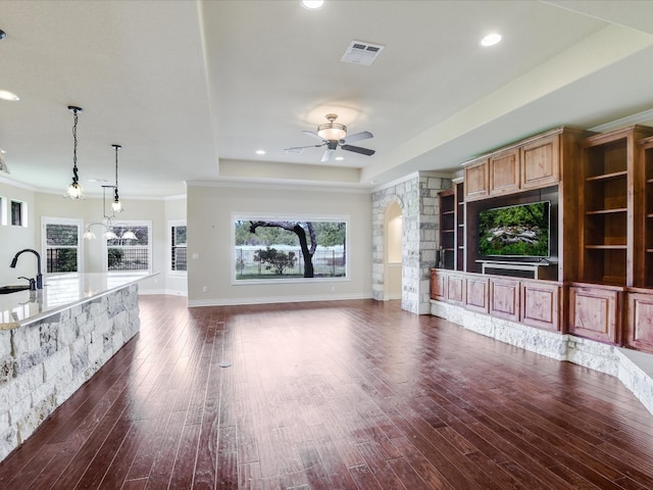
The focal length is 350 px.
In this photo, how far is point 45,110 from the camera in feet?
12.7

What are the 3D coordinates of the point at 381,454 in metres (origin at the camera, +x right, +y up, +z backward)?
(0.37, -1.43, -2.39)

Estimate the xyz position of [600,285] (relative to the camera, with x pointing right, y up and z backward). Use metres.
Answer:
(3.10, -0.46, -3.97)

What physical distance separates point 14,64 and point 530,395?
17.5ft

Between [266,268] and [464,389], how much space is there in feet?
19.6

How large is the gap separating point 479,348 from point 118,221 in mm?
9995

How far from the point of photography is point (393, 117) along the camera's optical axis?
4.94 meters

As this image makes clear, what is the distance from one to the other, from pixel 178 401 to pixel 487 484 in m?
2.57

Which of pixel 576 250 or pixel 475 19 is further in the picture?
pixel 576 250

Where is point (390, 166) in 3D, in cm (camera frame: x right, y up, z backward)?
(124, 151, -680)

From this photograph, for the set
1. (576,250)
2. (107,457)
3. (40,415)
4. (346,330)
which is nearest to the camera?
(107,457)

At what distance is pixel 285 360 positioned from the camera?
14.2ft

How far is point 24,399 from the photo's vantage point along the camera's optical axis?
265cm

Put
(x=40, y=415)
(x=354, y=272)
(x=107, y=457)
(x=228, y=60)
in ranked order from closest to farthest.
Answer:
(x=107, y=457) → (x=40, y=415) → (x=228, y=60) → (x=354, y=272)

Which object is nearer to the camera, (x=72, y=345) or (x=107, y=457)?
(x=107, y=457)

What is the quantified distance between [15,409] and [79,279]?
2.69m

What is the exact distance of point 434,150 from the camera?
17.8 feet

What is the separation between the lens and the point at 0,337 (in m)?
2.40

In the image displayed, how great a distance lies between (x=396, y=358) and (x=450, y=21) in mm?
3574

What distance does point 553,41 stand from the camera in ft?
10.1

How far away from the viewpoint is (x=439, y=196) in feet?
23.3

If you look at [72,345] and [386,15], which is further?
[72,345]

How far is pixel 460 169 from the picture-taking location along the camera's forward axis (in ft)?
22.7
